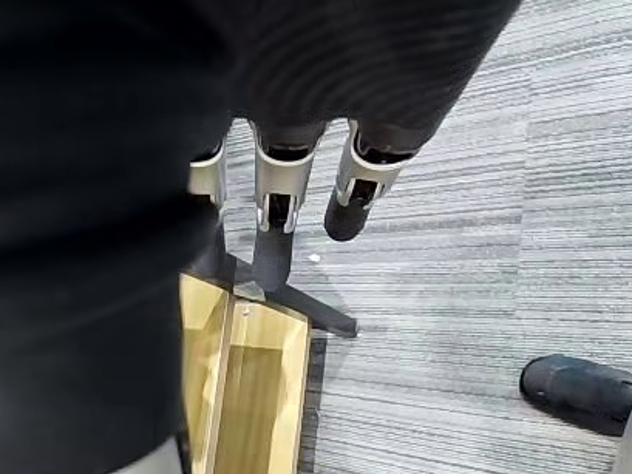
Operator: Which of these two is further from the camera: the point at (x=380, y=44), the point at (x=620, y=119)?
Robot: The point at (x=620, y=119).
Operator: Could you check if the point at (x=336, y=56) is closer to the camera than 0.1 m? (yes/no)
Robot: Yes.
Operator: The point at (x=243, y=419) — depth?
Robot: ~0.515 m.
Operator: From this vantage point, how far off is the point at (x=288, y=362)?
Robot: ~0.531 m.
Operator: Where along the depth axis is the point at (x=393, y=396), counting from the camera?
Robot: ~0.565 m.
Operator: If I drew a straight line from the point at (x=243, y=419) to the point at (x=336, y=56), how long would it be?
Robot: ~0.508 m.
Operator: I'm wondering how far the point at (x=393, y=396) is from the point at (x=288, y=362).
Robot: ~0.138 m.
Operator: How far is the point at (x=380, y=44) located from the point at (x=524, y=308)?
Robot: ~0.528 m.
